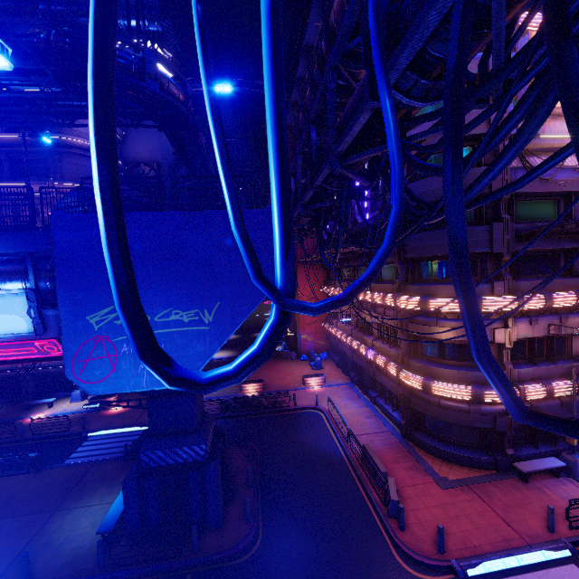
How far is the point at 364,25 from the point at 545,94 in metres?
3.66

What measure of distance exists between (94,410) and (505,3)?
33.1 metres

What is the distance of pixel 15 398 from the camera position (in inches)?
1126

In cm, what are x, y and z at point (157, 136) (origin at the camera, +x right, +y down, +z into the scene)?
(-1792, -2087, 3941)

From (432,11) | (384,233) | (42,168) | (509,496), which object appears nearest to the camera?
(432,11)

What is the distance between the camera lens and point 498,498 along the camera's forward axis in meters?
13.7

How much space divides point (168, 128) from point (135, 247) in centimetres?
1408

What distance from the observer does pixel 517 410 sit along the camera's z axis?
64.9 inches

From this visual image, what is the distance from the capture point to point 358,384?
92.7 ft

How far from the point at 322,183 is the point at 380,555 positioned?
570 inches

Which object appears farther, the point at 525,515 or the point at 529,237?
the point at 529,237

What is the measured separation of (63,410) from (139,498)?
19.6 metres

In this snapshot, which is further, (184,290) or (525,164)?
(525,164)

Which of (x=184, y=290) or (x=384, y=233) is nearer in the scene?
(x=184, y=290)

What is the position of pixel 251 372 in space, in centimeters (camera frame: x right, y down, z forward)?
(-17, 36, 128)

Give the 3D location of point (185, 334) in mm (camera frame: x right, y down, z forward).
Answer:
(-3623, 1566, 10125)

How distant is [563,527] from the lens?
12016 mm

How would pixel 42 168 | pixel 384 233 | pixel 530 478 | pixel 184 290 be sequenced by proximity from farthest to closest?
pixel 42 168 → pixel 384 233 → pixel 530 478 → pixel 184 290

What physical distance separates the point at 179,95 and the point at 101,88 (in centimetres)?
2035

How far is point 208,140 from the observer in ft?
53.7

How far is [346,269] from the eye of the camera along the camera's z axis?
31.4 meters

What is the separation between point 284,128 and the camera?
137cm

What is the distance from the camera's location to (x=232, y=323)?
1031 cm
